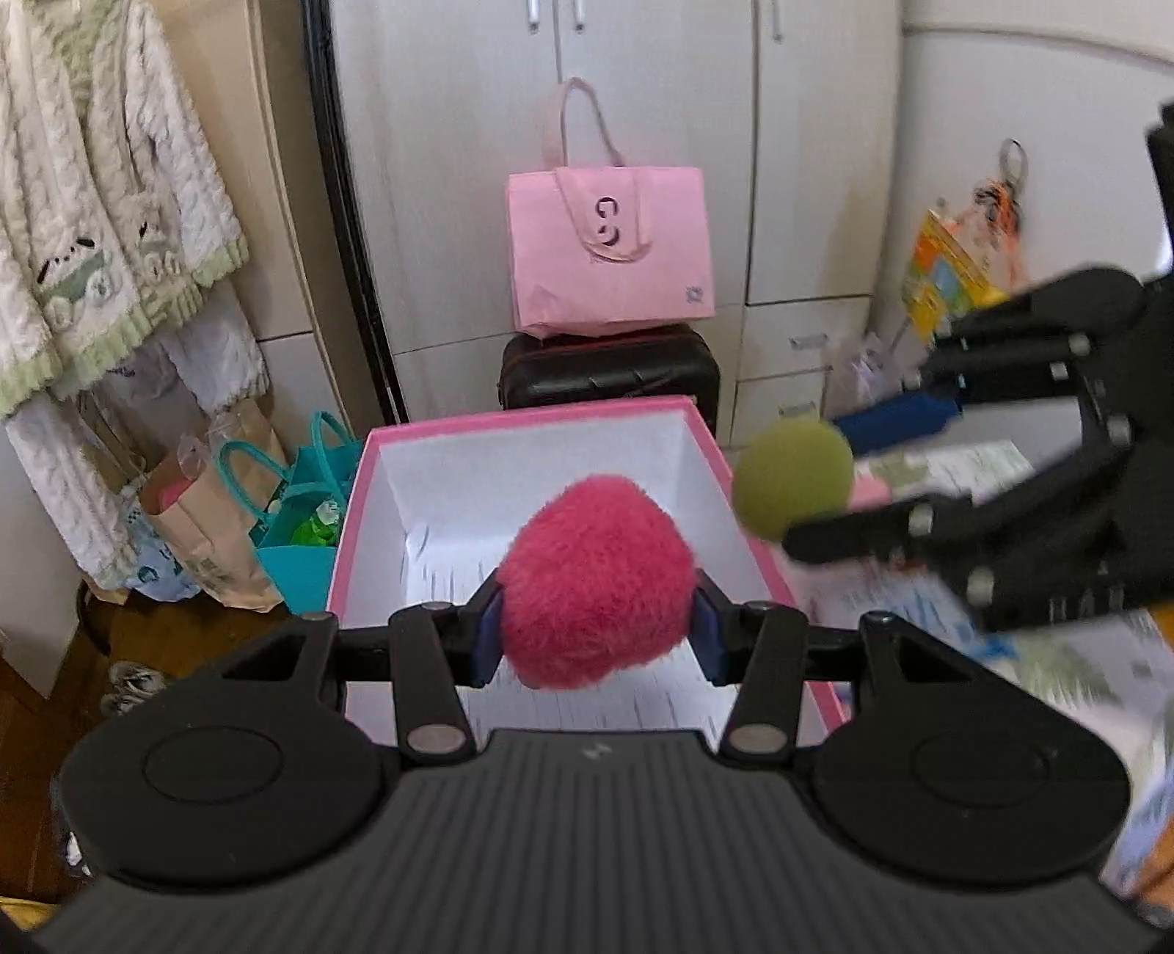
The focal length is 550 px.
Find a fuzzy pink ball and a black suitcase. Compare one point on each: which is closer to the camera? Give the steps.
Fuzzy pink ball: pixel (596, 577), depth ≈ 11.9 cm
Black suitcase: pixel (564, 369), depth ≈ 84.7 cm
Depths: 11.9 < 84.7
Closer to the camera: fuzzy pink ball
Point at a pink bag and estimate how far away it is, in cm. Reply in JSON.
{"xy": [609, 246], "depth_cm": 80.8}
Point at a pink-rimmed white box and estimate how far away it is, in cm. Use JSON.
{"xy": [442, 498], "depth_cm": 35.9}
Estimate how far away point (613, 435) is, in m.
0.346
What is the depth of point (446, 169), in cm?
77.8
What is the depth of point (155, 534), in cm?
82.0
